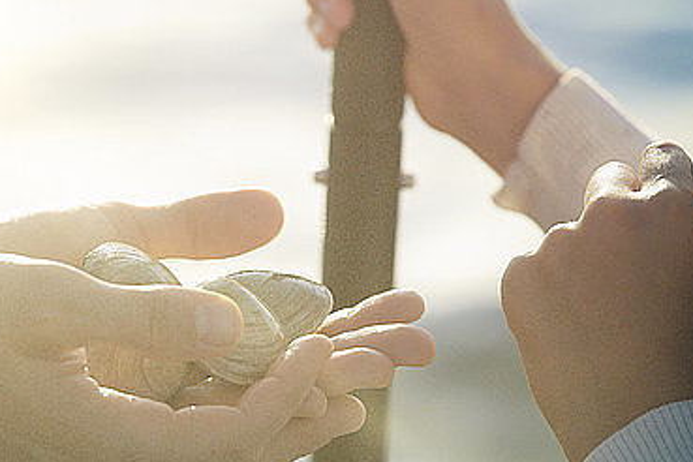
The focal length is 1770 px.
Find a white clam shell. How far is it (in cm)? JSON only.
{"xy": [267, 320], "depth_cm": 56.1}
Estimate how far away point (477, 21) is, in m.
0.672
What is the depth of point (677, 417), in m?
0.447
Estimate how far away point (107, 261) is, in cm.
57.4
